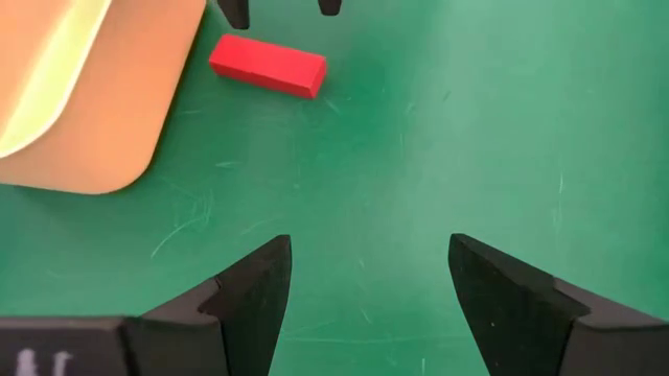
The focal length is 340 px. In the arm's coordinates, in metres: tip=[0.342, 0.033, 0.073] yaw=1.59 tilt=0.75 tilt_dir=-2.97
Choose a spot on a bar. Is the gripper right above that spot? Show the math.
Bar: at (268, 64)
Where the gripper would land: (376, 278)
Error right in the picture ≈ -0.063 m
Error up in the picture ≈ 0.133 m
Picture right, in the arm's axes = (cos(yaw), sin(yaw)) = (cos(1.59), sin(1.59)) = (-0.019, 1.000)
Picture up, in the arm's axes = (-sin(yaw), cos(yaw)) = (-1.000, -0.019)
Move = error right × picture right + error up × picture up = -0.063 × (-0.019, 1.000) + 0.133 × (-1.000, -0.019) = (-0.132, -0.066) m
New position = tip + move = (0.342, 0.033) + (-0.132, -0.066) = (0.210, -0.033) m
Length of the move = √((-0.132)² + (-0.066)²) = 0.148 m
Lined up (within 0.02 m)? 0.148 ≥ 0.02, so no
